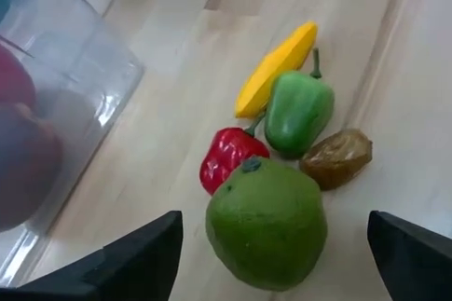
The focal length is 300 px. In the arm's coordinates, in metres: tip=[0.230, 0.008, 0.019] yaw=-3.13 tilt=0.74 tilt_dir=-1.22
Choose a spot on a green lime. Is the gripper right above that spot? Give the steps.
Green lime: pixel (267, 224)
Where the gripper would land: (277, 223)
Gap right in the image ≈ 0.000 m
Gap up in the image ≈ -0.003 m
Image right, in the arm's axes = (cos(yaw), sin(yaw)) = (cos(-3.13), sin(-3.13)) = (-1.000, -0.012)
Image up, in the arm's axes = (-sin(yaw), cos(yaw)) = (0.012, -1.000)
Move = gap right × image right + gap up × image up = 0.000 × (-1.000, -0.012) + (-0.003) × (0.012, -1.000) = (0.000, 0.003) m
Goal = tip + move = (0.230, 0.008) + (0.000, 0.003) = (0.230, 0.011) m
Distance to move = √(0.000² + 0.003²) = 0.003 m
Lined up (within 0.02 m)? 0.003 < 0.02, so yes
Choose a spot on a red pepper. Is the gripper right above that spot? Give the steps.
Red pepper: pixel (227, 156)
Where the gripper would land: (277, 223)
Gap right in the image ≈ -0.024 m
Gap up in the image ≈ 0.033 m
Image right, in the arm's axes = (cos(yaw), sin(yaw)) = (cos(-3.13), sin(-3.13)) = (-1.000, -0.012)
Image up, in the arm's axes = (-sin(yaw), cos(yaw)) = (0.012, -1.000)
Move = gap right × image right + gap up × image up = -0.024 × (-1.000, -0.012) + 0.033 × (0.012, -1.000) = (0.024, -0.033) m
Goal = tip + move = (0.230, 0.008) + (0.024, -0.033) = (0.254, -0.025) m
Distance to move = √(0.024² + (-0.033)²) = 0.041 m
Lined up (within 0.02 m)? 0.041 ≥ 0.02, so no
